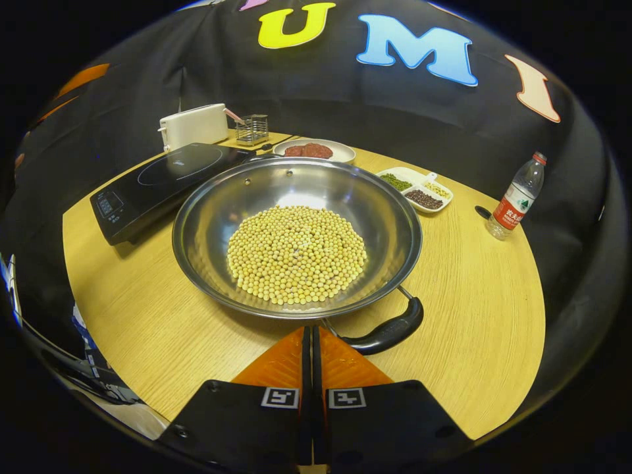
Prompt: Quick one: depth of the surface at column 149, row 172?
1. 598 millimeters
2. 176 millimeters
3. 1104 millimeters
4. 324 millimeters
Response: 4.

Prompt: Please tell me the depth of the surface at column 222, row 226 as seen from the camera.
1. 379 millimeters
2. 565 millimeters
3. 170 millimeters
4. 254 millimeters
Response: 4.

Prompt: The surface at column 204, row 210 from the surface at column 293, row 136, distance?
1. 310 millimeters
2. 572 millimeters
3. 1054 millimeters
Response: 2.

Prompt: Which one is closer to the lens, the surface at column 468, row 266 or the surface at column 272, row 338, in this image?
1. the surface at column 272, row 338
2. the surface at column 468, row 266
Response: 1.

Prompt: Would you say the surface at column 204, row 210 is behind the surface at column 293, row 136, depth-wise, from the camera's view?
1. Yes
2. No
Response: 2.

